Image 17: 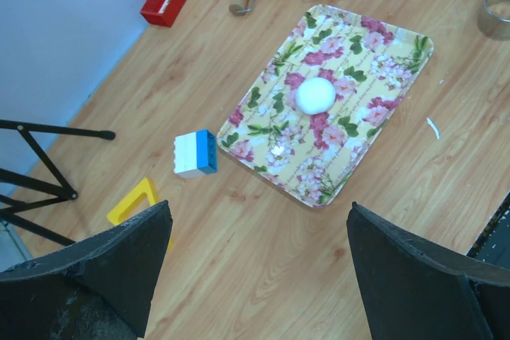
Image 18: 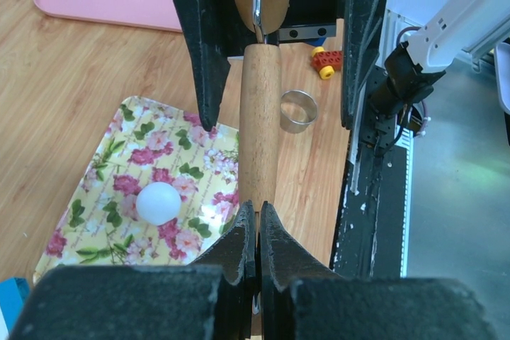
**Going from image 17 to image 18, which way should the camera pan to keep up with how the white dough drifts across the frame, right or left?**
Left.

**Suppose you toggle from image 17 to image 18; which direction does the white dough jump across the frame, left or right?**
Left.

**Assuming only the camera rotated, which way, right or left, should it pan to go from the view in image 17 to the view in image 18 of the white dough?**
Right.

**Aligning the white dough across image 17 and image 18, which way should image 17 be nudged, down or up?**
Down.

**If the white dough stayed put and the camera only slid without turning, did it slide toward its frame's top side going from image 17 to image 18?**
Yes.

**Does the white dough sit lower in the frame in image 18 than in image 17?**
Yes.

